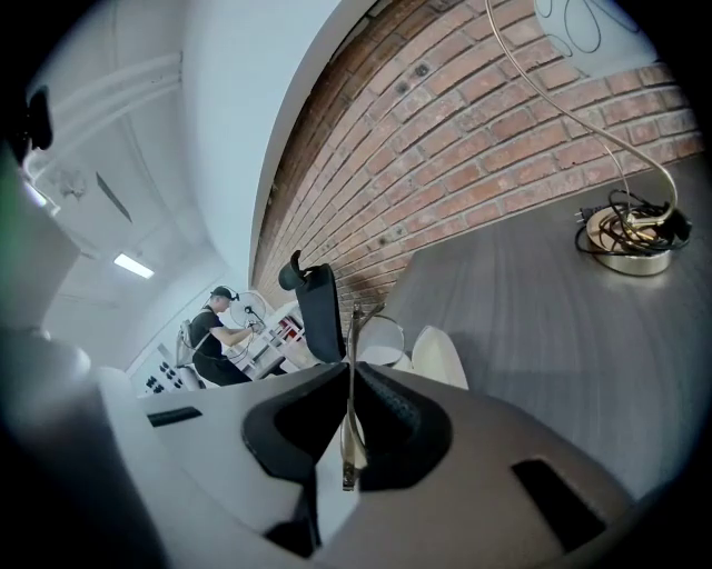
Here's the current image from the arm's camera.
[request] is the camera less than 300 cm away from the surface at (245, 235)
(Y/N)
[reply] Y.
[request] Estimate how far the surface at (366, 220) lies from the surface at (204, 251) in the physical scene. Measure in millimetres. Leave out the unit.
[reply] 4811
